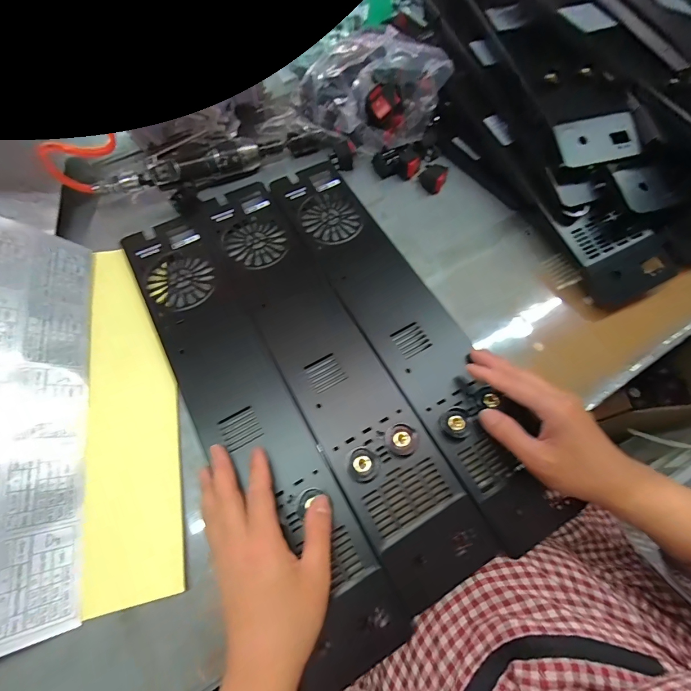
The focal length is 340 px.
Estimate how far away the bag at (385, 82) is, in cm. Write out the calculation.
Edge pixels: (308, 68), (430, 124)
Actual span ≈ 17.7 cm
Span in pixels = √((430 − 308)² + (124 − 68)²) = 134 px
Depth = focal length × actual span / span in pixels = 340 × 17.7 / 134 = 44.9 cm
